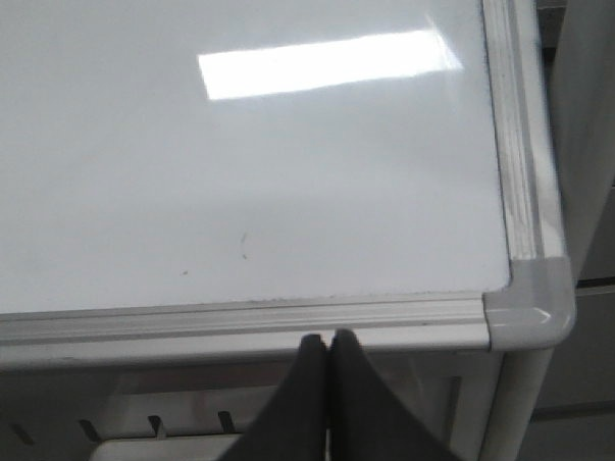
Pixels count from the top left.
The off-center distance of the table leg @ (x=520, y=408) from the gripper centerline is 10 cm right.
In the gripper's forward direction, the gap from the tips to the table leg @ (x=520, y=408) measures 10 cm.
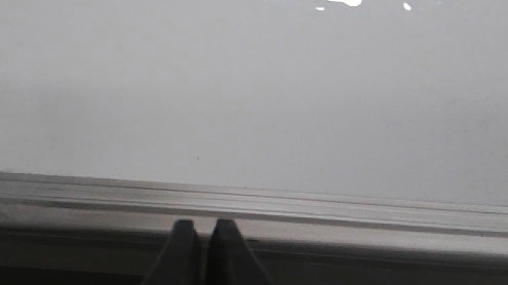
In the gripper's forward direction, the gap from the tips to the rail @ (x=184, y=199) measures 7 cm.
